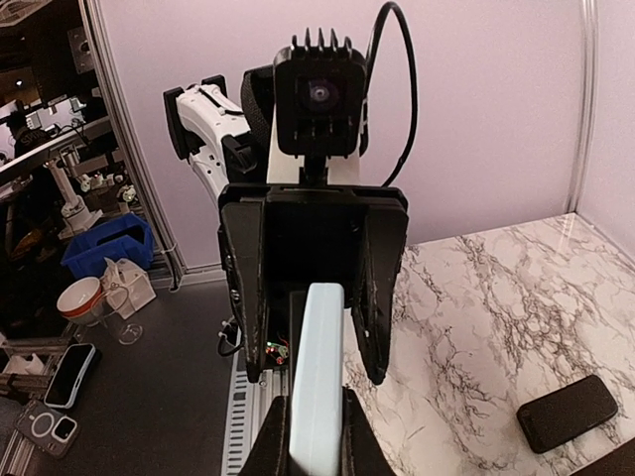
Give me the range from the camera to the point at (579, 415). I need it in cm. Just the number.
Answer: 30.7
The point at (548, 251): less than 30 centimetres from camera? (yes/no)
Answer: no
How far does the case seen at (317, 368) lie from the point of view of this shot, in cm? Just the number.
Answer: 8.3
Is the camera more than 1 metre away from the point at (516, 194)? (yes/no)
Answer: no
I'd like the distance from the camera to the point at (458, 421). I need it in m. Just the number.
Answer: 0.370
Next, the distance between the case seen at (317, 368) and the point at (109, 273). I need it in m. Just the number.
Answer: 0.755
